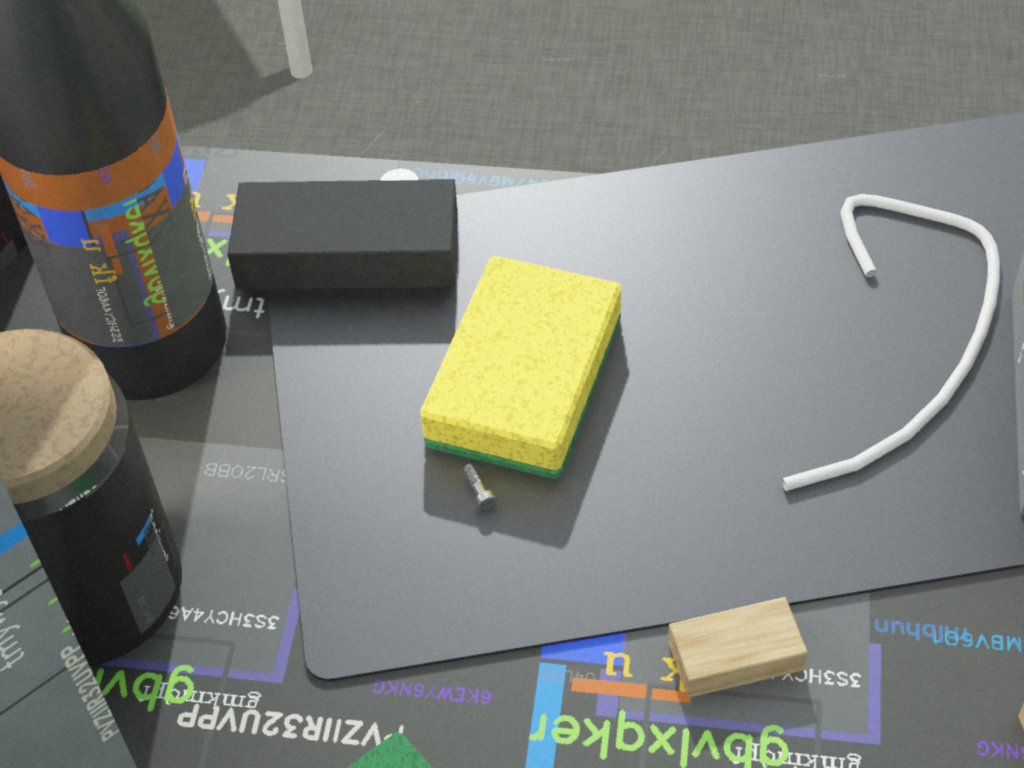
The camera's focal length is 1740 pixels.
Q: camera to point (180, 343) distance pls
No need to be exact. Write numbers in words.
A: eighty-one centimetres
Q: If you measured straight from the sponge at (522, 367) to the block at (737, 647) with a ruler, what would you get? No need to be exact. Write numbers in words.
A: sixteen centimetres
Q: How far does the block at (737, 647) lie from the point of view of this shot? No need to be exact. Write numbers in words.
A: seventy-one centimetres
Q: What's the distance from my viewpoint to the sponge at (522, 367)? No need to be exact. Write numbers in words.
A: seventy-nine centimetres
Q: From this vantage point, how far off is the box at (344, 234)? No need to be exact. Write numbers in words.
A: eighty-five centimetres
